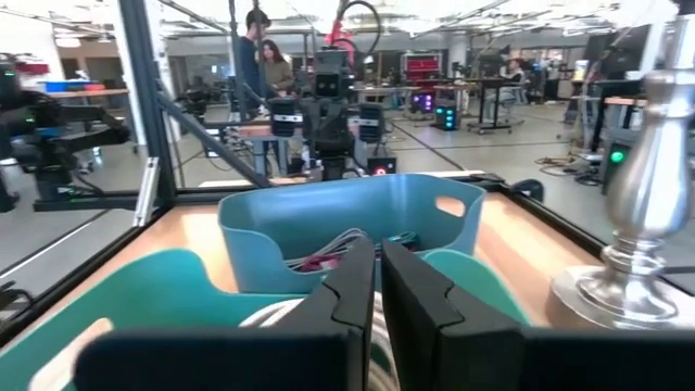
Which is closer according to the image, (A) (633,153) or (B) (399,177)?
(A) (633,153)

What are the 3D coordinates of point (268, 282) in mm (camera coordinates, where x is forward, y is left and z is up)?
(303, 66, -77)

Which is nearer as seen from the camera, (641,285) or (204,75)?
(641,285)

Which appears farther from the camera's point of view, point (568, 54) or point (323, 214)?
point (568, 54)

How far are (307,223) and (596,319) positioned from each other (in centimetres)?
33.2

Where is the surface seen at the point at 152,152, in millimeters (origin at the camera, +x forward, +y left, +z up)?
(715, 394, 84)

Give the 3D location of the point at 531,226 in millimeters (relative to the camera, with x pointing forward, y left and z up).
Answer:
(599, -316, -56)

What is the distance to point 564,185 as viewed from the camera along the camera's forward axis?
3.466 m

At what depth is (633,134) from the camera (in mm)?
3140

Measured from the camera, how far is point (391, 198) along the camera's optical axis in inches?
19.72

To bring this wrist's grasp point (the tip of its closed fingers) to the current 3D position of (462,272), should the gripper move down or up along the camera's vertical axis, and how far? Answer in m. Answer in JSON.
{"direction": "down", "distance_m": 0.041}

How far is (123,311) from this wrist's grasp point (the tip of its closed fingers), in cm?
23.2

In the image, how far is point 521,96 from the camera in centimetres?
509.0

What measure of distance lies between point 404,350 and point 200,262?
0.251 metres

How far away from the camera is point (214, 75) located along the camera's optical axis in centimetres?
456.3

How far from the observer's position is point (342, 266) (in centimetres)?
8.4

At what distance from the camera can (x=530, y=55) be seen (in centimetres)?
487.7

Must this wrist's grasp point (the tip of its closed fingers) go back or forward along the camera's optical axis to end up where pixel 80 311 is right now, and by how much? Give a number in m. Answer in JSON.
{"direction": "forward", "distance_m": 0.111}

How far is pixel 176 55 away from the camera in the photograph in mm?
4401

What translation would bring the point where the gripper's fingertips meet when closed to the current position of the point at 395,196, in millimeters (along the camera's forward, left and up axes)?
(391, -60, 15)

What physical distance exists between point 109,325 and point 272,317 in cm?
11.3

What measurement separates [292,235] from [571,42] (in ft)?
18.738

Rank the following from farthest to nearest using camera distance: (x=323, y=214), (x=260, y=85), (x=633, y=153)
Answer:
(x=260, y=85) → (x=323, y=214) → (x=633, y=153)

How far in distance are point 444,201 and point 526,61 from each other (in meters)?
5.351

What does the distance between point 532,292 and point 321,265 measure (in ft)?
0.831

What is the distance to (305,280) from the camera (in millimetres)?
301

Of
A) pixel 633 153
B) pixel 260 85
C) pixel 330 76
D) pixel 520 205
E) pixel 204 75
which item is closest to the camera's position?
pixel 633 153
